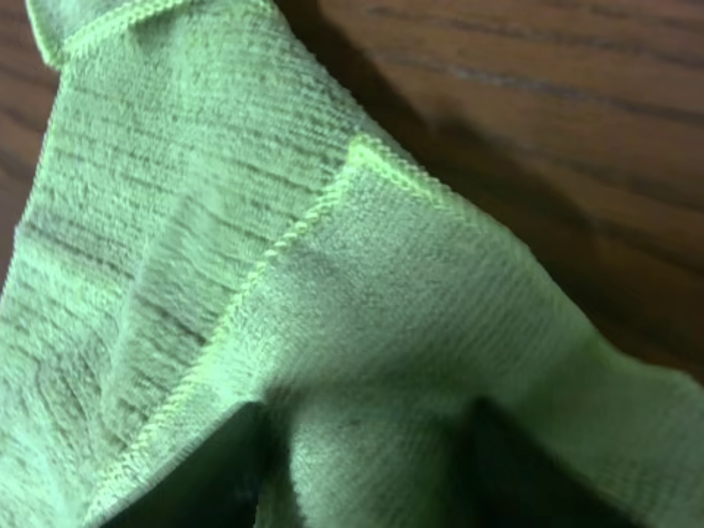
Tell me how much farther the gripper must advance to line up with the cloth near x=254, y=264.
A. 6.8 cm
B. 4.1 cm
B
Which way is the cloth near x=254, y=264 from the gripper, left or right?
A. right
B. left
B
Gripper frame: the cloth near x=254, y=264's up/down offset from the tool axis (cm)?
Up by 1.9 cm
